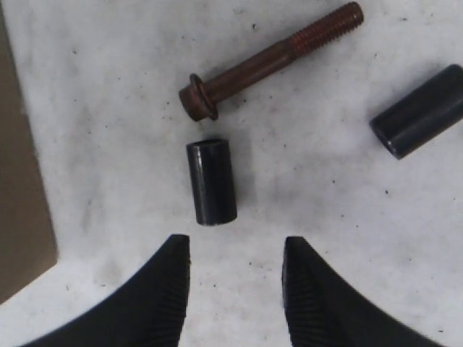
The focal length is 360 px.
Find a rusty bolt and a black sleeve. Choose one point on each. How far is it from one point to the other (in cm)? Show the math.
Rusty bolt: at (268, 61), depth: about 13.6 cm
Black sleeve: at (212, 181), depth: about 14.3 cm
Gap in the image plane: about 5.1 cm
Depth gap = 14.3 - 13.6 = 0.7 cm
Straight-line distance = sqrt(gap in the image plane^2 + depth gap^2) = sqrt(5.1^2 + 0.7^2) = 5.1 cm
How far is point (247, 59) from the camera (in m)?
0.138
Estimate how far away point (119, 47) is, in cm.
15.7
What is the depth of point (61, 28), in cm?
16.1
